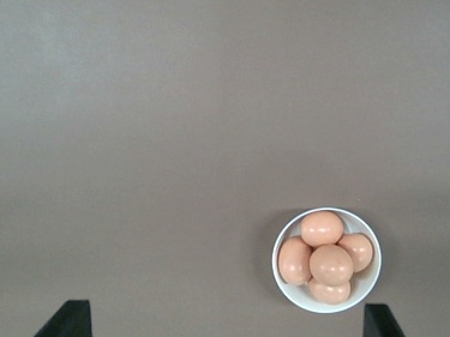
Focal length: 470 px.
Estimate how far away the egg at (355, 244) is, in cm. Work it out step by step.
True size ≈ 4.0 cm
Edges: (348, 234), (368, 265)
Size in pixels = √((368 − 348)² + (265 − 234)²) = 37 px
Depth = focal length × true size ÷ size in pixels = 470 × 4.0 ÷ 37 = 50.8 cm
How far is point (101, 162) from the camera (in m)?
0.55
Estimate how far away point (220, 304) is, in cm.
56.0
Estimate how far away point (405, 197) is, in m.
0.55
